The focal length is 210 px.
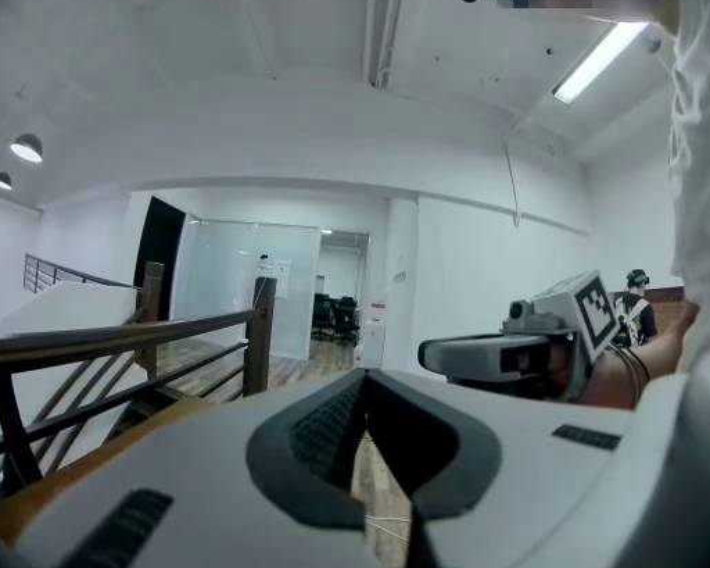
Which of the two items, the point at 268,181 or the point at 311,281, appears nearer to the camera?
the point at 268,181

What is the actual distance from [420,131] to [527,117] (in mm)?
1221

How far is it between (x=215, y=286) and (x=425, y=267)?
3.667 meters

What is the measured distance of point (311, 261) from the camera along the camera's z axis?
3655 millimetres

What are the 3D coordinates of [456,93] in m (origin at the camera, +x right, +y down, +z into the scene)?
(1.067, -1.966, 1.556)

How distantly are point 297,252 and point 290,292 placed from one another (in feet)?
2.382

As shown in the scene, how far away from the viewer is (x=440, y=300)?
1682 millimetres

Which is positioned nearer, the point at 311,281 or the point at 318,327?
the point at 311,281

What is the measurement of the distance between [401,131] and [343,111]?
61.6 centimetres

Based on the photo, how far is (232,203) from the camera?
3.597 metres

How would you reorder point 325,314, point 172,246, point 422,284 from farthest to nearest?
point 325,314
point 172,246
point 422,284

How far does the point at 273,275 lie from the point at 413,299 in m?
2.726

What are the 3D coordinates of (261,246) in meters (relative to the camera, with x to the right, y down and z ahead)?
(-1.714, -0.669, 3.613)

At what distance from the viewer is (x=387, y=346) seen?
2.609 meters

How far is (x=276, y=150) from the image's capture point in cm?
166.5

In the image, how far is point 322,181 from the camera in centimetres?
167.8

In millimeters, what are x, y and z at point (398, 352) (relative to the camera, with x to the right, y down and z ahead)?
(431, 680, 2029)

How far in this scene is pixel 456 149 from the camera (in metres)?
1.684

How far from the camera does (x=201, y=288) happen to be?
349.2 cm

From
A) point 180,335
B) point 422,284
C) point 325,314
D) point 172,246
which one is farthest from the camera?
point 325,314

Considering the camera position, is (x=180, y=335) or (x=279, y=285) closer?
(x=180, y=335)

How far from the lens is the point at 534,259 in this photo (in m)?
1.706

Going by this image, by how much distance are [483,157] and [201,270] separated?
15.460ft
